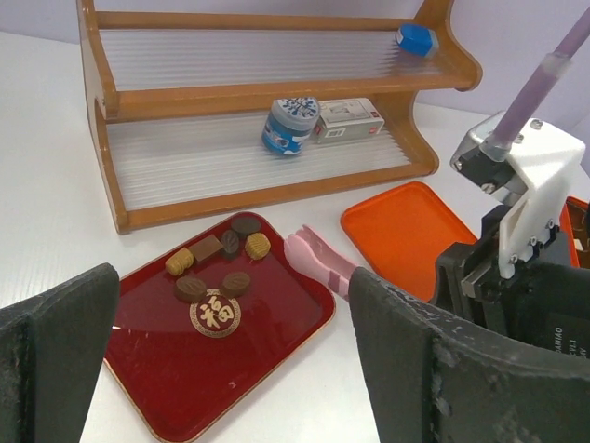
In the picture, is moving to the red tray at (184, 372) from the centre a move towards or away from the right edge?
Away from.
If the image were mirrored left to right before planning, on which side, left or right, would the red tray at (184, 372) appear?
Right.
